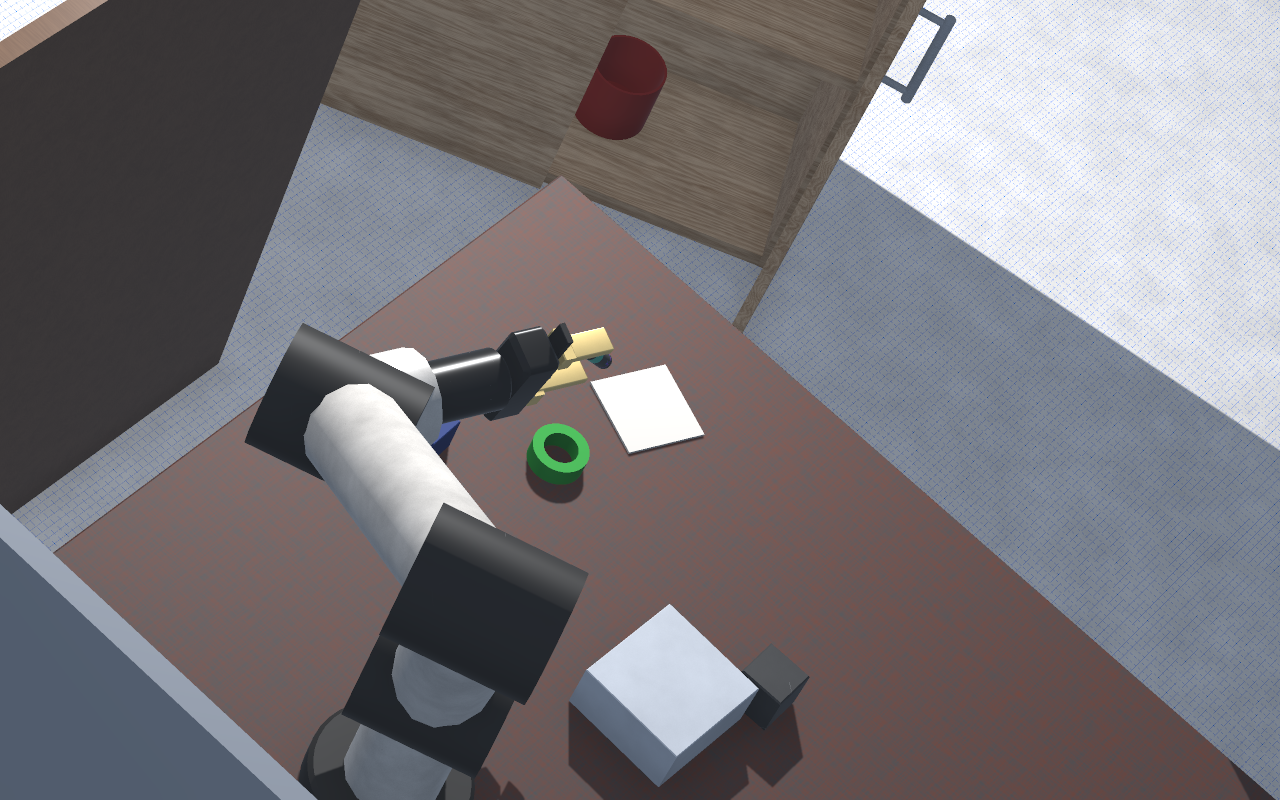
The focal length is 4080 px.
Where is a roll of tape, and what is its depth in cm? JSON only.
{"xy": [551, 466], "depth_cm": 356.1}
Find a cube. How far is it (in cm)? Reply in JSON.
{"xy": [773, 685], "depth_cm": 346.5}
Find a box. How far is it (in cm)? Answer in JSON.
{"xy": [663, 695], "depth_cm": 341.5}
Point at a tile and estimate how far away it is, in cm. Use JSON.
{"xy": [647, 409], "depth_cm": 365.5}
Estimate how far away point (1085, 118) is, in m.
4.937
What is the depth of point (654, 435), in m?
3.640
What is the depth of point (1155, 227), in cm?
486.5
